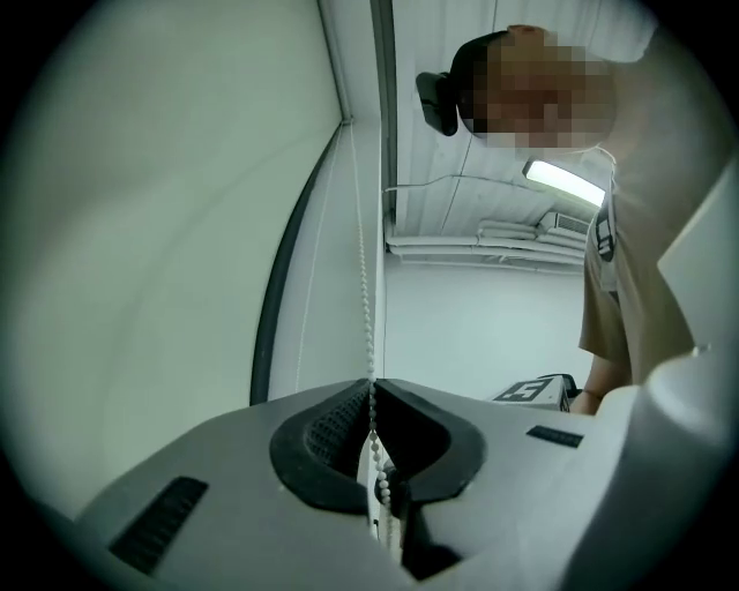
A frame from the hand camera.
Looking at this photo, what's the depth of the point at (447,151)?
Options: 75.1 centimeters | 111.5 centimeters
111.5 centimeters
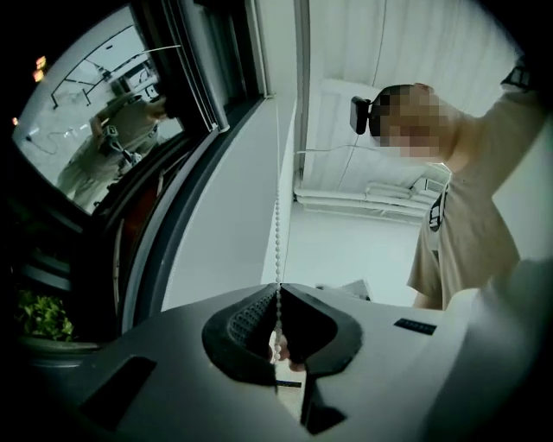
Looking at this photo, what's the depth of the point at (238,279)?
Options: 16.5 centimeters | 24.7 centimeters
24.7 centimeters
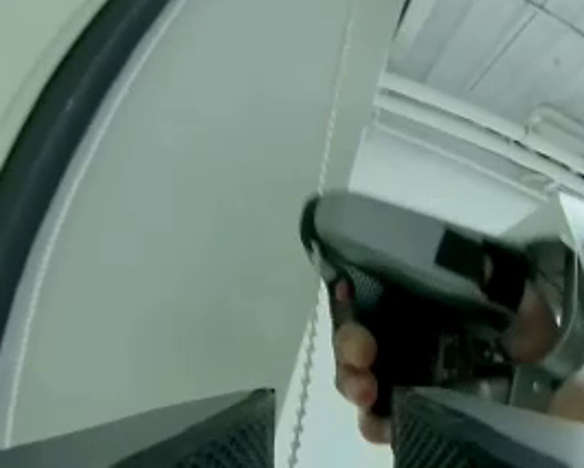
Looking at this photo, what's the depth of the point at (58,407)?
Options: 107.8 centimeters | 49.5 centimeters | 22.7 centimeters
22.7 centimeters
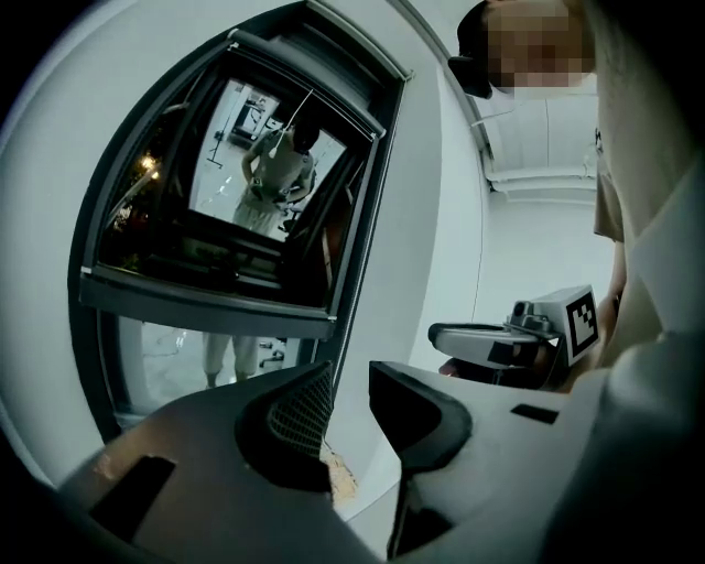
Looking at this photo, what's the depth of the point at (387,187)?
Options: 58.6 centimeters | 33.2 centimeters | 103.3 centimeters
58.6 centimeters
